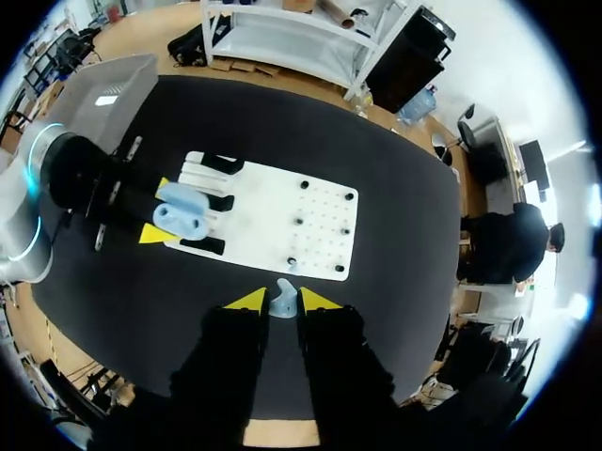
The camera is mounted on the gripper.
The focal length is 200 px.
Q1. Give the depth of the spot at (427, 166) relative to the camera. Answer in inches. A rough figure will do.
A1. 16 in

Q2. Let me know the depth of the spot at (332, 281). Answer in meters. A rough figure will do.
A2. 0.31 m

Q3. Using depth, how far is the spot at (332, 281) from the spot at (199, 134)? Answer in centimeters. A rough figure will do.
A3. 33 cm

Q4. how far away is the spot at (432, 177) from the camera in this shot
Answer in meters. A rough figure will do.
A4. 0.40 m

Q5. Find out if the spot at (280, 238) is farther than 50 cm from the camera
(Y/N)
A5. N

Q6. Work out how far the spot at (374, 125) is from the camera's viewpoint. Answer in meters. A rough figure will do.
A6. 0.38 m

